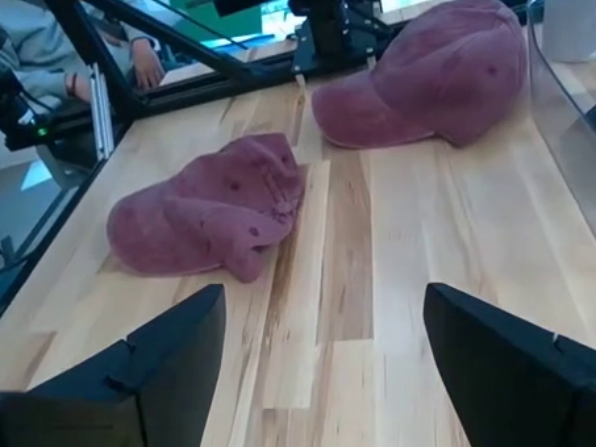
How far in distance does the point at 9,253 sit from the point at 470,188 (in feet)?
9.05

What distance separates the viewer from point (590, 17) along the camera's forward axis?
1.479 feet

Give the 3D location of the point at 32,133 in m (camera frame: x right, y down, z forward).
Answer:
(-0.515, -0.175, 0.812)

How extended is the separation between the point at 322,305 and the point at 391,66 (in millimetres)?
285

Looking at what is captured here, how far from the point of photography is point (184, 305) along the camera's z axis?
0.09 meters

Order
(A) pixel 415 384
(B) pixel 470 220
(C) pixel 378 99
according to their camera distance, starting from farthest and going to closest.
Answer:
1. (C) pixel 378 99
2. (B) pixel 470 220
3. (A) pixel 415 384

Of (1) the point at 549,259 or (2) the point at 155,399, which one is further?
(1) the point at 549,259

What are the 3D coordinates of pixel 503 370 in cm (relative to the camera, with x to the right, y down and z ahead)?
(3.6, 2.6, 7.4)

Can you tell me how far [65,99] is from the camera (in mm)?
1357

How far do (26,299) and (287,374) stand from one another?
0.34 m

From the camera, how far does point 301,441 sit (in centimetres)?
27.6

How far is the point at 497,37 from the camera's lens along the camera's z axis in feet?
1.41

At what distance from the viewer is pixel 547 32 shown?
19.08 inches

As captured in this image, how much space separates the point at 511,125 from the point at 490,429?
0.43 m

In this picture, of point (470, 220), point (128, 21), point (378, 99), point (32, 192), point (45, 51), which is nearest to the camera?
point (470, 220)

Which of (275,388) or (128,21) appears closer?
(275,388)

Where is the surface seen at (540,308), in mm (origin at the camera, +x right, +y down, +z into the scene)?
(167, 58, 293)

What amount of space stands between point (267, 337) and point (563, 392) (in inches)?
11.68

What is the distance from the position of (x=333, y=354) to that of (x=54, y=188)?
3088mm

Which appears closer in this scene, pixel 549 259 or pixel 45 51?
pixel 549 259

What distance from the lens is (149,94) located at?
2.496 ft

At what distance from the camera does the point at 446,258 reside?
345 millimetres

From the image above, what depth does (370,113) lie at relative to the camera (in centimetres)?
48.0
